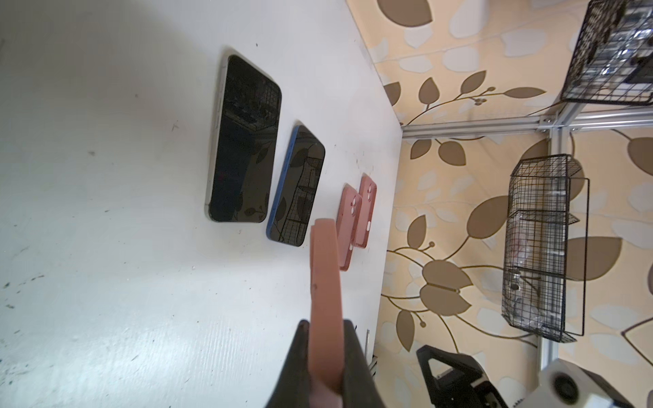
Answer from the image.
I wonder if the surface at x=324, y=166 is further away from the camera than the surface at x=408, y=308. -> no
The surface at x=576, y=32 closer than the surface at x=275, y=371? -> no
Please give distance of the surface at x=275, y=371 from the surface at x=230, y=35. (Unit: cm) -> ~37.7cm
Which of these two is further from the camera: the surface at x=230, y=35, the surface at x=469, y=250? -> The surface at x=469, y=250, it's more distant.
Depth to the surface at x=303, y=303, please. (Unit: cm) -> 35.3cm from the camera.
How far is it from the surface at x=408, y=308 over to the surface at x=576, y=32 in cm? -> My estimate is 70.8cm.
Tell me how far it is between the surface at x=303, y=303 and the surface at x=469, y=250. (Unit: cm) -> They're about 57.0cm apart.
